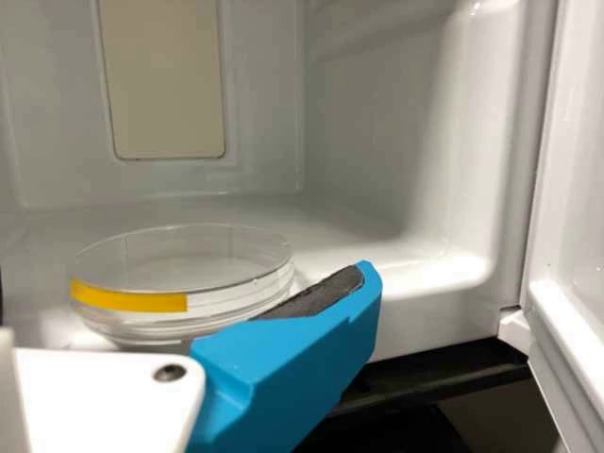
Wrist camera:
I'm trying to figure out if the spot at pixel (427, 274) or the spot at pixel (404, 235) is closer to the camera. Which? the spot at pixel (427, 274)
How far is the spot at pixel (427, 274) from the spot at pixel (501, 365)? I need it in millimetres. ~51 mm
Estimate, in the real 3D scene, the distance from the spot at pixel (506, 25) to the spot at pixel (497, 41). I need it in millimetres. ~6 mm
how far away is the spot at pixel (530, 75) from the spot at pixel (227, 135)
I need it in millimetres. ~235 mm
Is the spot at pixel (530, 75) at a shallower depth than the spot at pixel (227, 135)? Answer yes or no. yes
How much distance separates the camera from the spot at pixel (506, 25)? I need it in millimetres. ~159 mm
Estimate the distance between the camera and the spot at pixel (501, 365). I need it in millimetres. ~185 mm
